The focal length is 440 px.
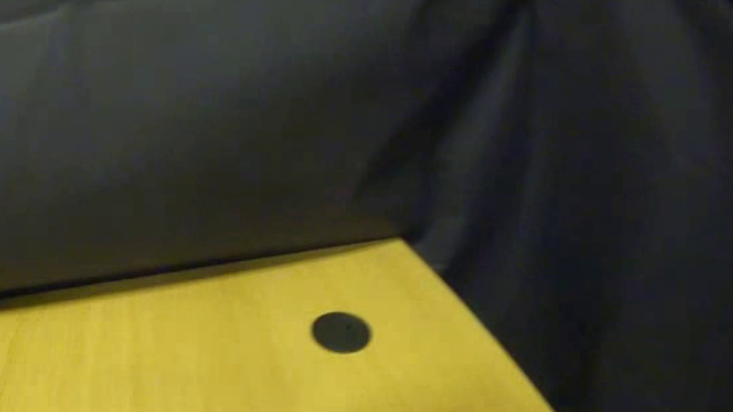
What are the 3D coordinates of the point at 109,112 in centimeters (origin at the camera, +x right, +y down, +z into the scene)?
(-17.7, -8.6, 26.3)

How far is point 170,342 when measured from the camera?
29.5 cm

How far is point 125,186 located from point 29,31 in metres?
0.161

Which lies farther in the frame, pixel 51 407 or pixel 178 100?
pixel 178 100

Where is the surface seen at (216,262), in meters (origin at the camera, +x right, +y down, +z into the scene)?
(-0.150, 0.064, 0.402)

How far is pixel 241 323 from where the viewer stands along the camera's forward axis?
33.1 centimetres

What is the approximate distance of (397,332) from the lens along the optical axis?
354 millimetres

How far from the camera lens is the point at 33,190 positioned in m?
0.248

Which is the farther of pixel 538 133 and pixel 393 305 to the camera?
pixel 538 133

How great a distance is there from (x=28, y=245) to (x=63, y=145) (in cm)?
10.4

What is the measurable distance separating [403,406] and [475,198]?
0.322m

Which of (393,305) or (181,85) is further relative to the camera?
(393,305)

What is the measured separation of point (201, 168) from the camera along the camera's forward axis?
1.054 feet

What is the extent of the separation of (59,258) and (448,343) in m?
0.347

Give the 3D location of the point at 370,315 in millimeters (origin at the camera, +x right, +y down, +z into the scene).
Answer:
(7, 108, 369)

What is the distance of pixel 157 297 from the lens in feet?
1.120

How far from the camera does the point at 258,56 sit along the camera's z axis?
312mm

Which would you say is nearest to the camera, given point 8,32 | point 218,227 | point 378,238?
point 8,32

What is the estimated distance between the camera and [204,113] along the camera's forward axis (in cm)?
30.5

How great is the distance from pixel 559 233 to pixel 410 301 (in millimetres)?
310

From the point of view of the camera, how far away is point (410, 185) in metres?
0.464

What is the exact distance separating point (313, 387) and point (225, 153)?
0.714 ft

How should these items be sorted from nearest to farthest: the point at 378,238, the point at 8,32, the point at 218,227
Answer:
the point at 8,32
the point at 218,227
the point at 378,238
